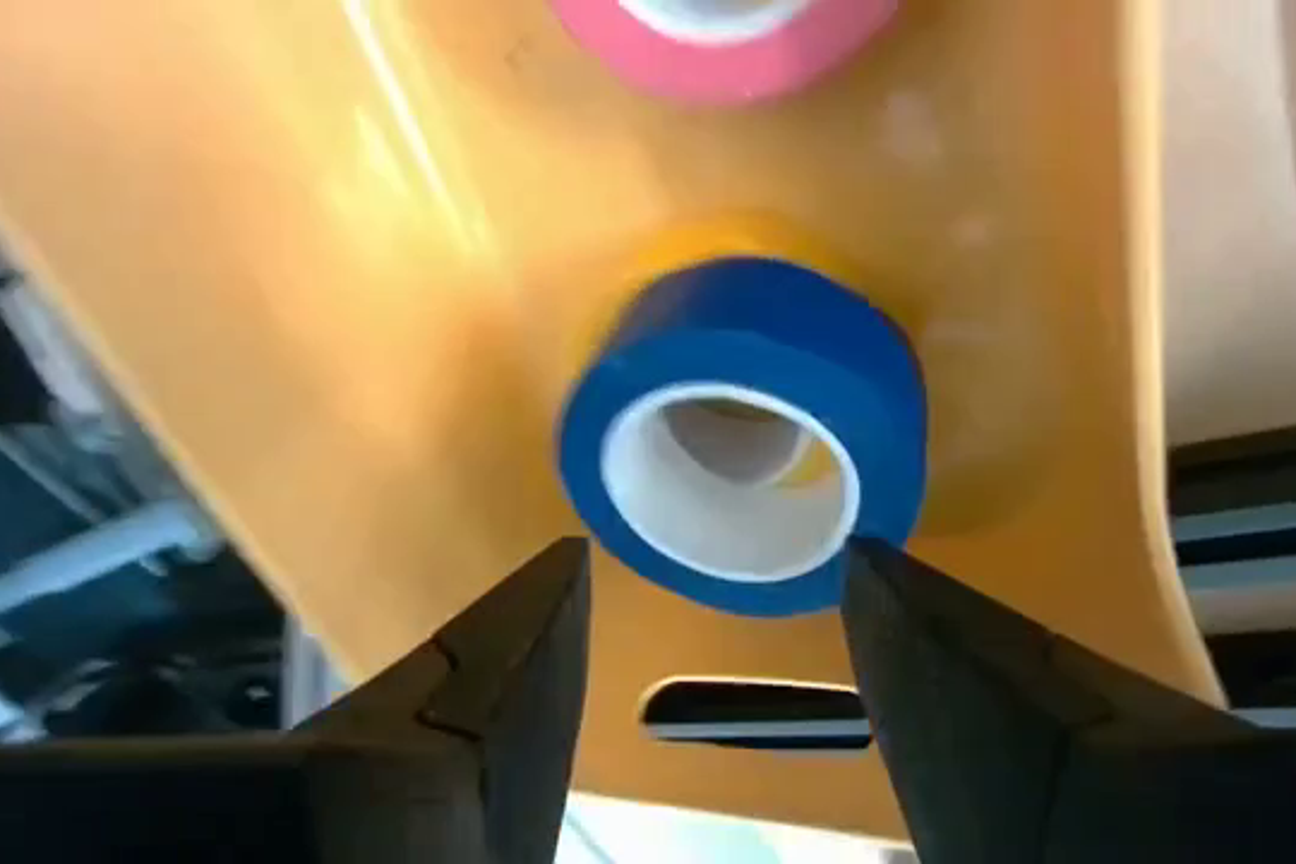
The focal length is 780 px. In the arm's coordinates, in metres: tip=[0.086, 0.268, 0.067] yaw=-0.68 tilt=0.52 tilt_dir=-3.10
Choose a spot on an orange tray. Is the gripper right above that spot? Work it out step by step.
Orange tray: at (205, 361)
Where the gripper would land: (834, 334)
Offset right in the picture ≈ -0.090 m
Offset up in the picture ≈ 0.012 m, ignoring height (the point only appears below the landing spot because of the viewpoint)
Picture right, in the arm's axes = (cos(yaw), sin(yaw)) = (cos(-0.68), sin(-0.68)) = (0.778, -0.629)
Picture up, in the arm's axes = (-sin(yaw), cos(yaw)) = (0.629, 0.778)
Move = offset right × picture right + offset up × picture up = -0.090 × (0.778, -0.629) + 0.012 × (0.629, 0.778) = (-0.062, 0.066) m
Target = tip + move = (0.086, 0.268) + (-0.062, 0.066) = (0.024, 0.334) m
Length of the move = √((-0.062)² + 0.066²) = 0.091 m
Lined up (within 0.02 m)? 0.091 ≥ 0.02, so no
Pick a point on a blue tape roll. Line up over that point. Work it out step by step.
Blue tape roll: at (745, 433)
Where the gripper would land: (834, 334)
Offset right in the picture ≈ -0.011 m
Offset up in the picture ≈ -0.014 m
Picture right, in the arm's axes = (cos(yaw), sin(yaw)) = (cos(-0.68), sin(-0.68)) = (0.778, -0.629)
Picture up, in the arm's axes = (-sin(yaw), cos(yaw)) = (0.629, 0.778)
Move = offset right × picture right + offset up × picture up = -0.011 × (0.778, -0.629) + (-0.014) × (0.629, 0.778) = (-0.017, -0.004) m
Target = tip + move = (0.086, 0.268) + (-0.017, -0.004) = (0.069, 0.264) m
Length of the move = √((-0.017)² + (-0.004)²) = 0.017 m
Lined up already (within 0.02 m)? 0.017 < 0.02, so yes
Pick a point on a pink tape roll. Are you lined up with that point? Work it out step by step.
Pink tape roll: at (723, 37)
Where the gripper would land: (834, 334)
Offset right in the picture ≈ -0.023 m
Offset up in the picture ≈ 0.054 m
Picture right, in the arm's axes = (cos(yaw), sin(yaw)) = (cos(-0.68), sin(-0.68)) = (0.778, -0.629)
Picture up, in the arm's axes = (-sin(yaw), cos(yaw)) = (0.629, 0.778)
Move = offset right × picture right + offset up × picture up = -0.023 × (0.778, -0.629) + 0.054 × (0.629, 0.778) = (0.016, 0.056) m
Target = tip + move = (0.086, 0.268) + (0.016, 0.056) = (0.102, 0.324) m
Length of the move = √(0.016² + 0.056²) = 0.058 m
Lined up (within 0.02 m)? 0.058 ≥ 0.02, so no
